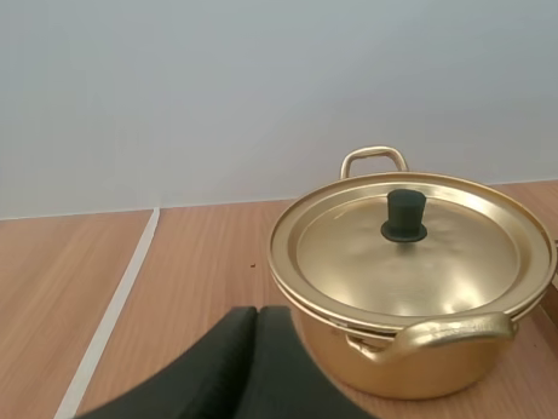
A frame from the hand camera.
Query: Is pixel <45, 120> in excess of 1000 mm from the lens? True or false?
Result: False.
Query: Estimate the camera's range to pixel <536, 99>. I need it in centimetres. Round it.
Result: Approximately 45 cm.
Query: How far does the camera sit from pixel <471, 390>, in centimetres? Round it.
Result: Approximately 27 cm.
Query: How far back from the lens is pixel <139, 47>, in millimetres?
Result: Approximately 433 mm.
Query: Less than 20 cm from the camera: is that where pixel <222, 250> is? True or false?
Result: False.
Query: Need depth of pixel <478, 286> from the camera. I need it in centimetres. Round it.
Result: Approximately 24 cm.
